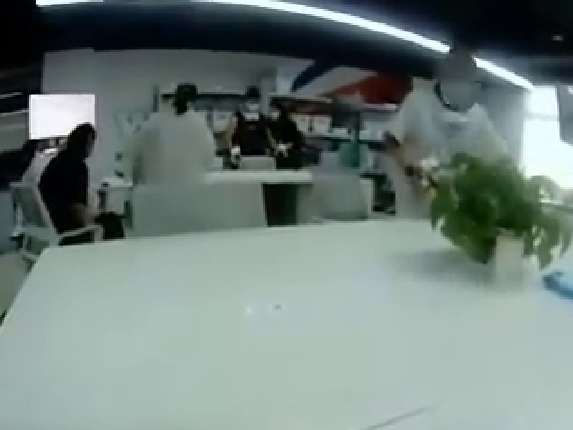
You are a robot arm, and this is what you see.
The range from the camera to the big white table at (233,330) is 57 centimetres.
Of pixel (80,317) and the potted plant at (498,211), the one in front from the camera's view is pixel (80,317).
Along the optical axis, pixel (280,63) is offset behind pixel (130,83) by 85 centimetres.
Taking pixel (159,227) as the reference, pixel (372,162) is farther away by 415 centimetres.
